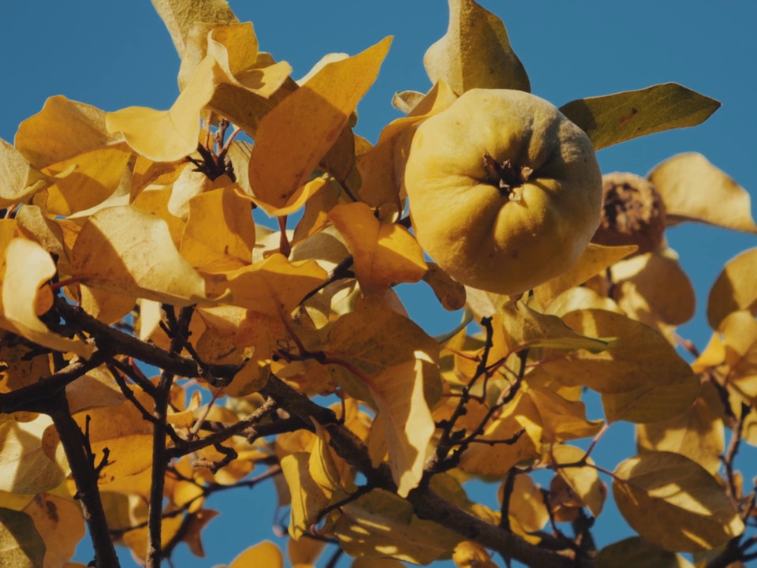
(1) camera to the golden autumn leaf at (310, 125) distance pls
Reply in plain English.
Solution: The range from the camera to the golden autumn leaf at (310, 125) is 549 mm.
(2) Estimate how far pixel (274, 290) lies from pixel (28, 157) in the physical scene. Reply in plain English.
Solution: The distance of pixel (28, 157) from pixel (274, 290) is about 124 mm.
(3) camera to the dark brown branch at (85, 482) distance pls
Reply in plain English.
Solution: The dark brown branch at (85, 482) appears at a camera distance of 587 mm.
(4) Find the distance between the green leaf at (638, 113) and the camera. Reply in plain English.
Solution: The camera sees the green leaf at (638, 113) at a depth of 601 mm.
